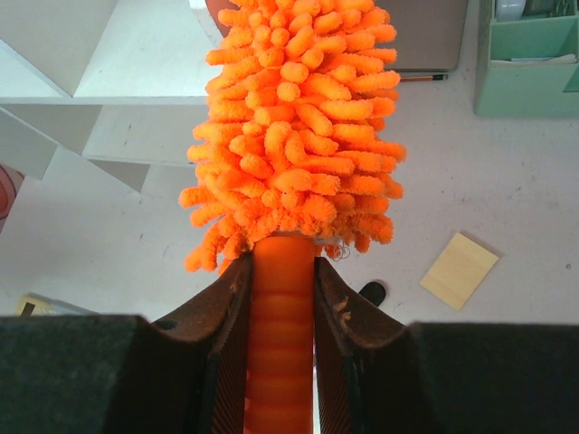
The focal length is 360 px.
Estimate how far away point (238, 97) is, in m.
0.142
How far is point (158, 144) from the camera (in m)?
0.455
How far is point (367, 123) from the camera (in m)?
0.143
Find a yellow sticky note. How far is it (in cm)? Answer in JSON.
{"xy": [463, 264], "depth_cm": 40.7}
